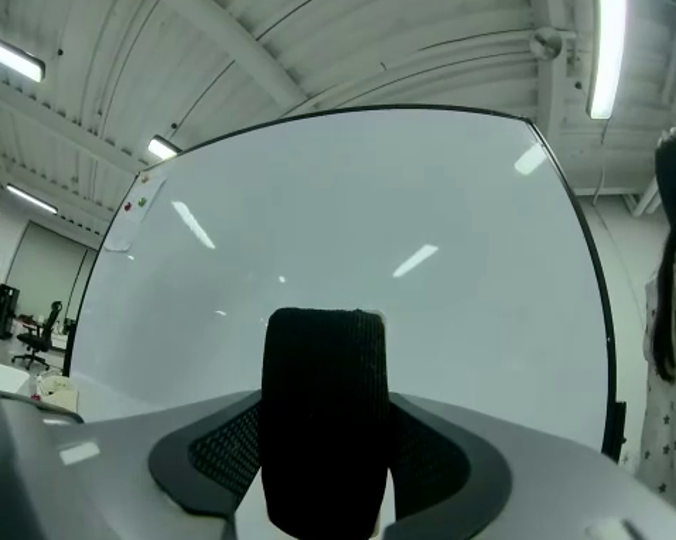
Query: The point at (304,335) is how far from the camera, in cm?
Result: Seen from the camera, the point at (304,335) lies at a depth of 8.4 cm.
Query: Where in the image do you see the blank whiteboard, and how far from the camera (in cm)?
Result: (344,221), 28.8 cm
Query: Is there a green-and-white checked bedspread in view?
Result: nope
